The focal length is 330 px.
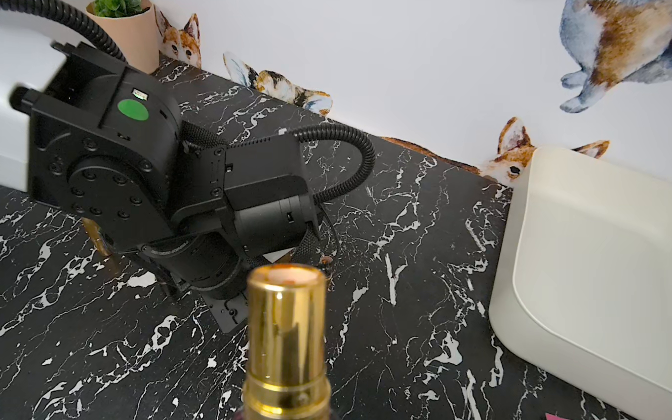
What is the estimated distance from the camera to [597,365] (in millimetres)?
366

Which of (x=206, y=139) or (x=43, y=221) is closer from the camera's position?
(x=206, y=139)

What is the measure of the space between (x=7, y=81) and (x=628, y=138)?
2.368 ft

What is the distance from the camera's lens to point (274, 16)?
0.674 meters

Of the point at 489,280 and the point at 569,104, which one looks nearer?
the point at 489,280

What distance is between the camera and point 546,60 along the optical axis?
21.80 inches

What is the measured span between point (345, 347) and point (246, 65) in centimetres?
62.5

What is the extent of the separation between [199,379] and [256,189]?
0.254 m

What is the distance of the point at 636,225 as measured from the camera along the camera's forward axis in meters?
0.604

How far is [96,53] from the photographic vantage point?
171 mm

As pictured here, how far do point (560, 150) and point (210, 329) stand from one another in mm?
596

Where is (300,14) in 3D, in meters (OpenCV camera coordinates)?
(-0.073, -0.344, 0.654)

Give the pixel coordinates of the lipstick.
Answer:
[286, 347]

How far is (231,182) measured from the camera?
193mm

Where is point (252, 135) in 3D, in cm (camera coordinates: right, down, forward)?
(-16.7, -13.3, 64.1)

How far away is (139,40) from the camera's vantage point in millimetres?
689

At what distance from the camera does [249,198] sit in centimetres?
19.7

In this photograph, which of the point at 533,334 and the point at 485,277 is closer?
the point at 533,334
